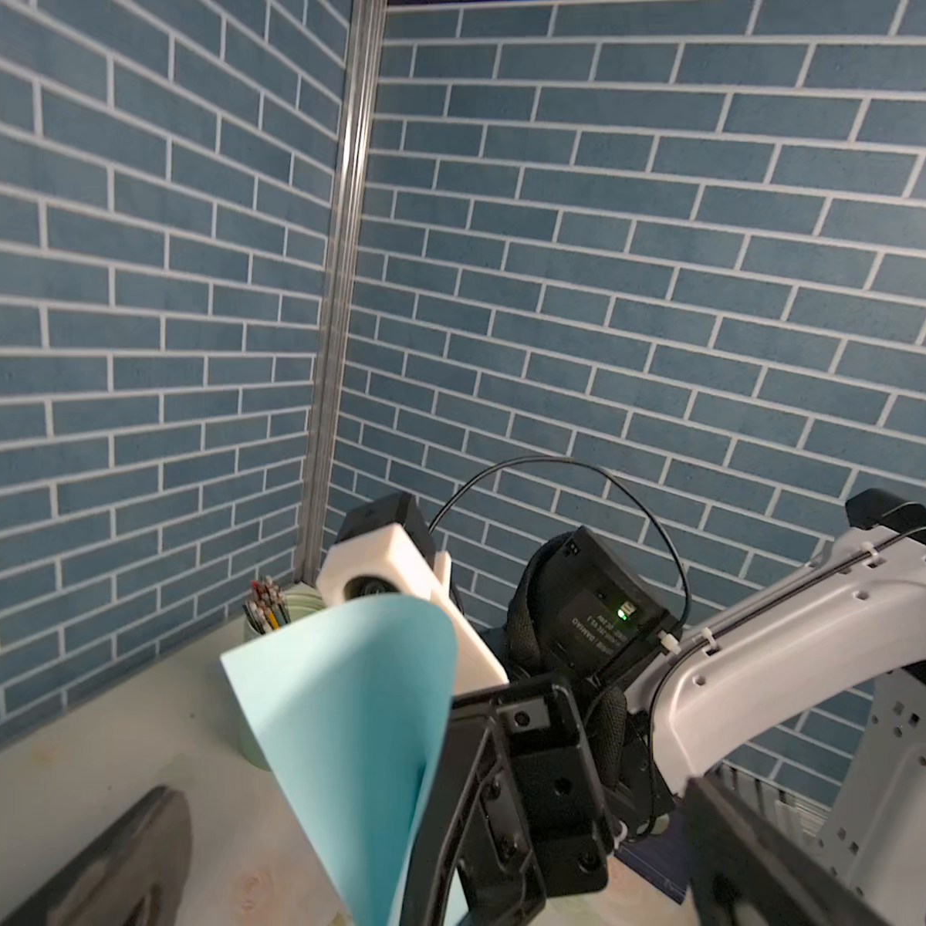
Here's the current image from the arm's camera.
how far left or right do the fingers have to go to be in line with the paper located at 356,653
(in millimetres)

22 mm to the left or so.

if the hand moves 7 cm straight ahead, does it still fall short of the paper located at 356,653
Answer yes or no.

No

